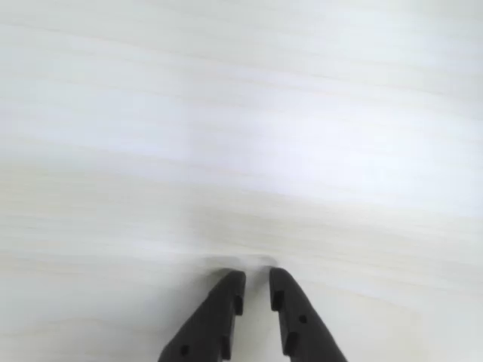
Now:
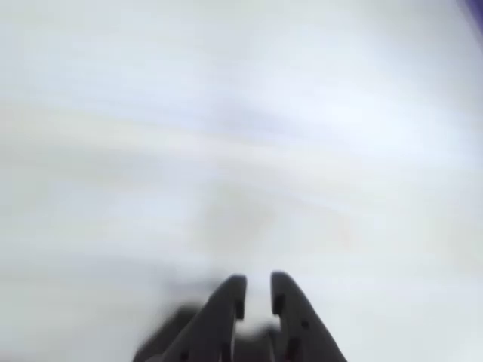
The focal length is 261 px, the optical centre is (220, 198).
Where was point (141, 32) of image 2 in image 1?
out of view
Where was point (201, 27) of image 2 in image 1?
out of view
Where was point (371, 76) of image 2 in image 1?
[421, 42]
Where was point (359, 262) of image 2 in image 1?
[428, 308]
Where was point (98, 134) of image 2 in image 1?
[37, 128]
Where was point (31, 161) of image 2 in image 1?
out of view
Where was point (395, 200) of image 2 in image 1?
[471, 213]
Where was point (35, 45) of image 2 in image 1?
out of view
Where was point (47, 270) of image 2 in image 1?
out of view
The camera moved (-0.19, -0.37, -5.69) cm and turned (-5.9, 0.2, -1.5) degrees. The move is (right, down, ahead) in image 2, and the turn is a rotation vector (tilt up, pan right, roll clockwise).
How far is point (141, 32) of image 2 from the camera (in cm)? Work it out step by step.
In image 1: out of view, so can't triangulate
Depth: about 16.3 cm
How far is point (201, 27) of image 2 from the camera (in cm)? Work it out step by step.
In image 1: out of view, so can't triangulate
Depth: about 16.4 cm
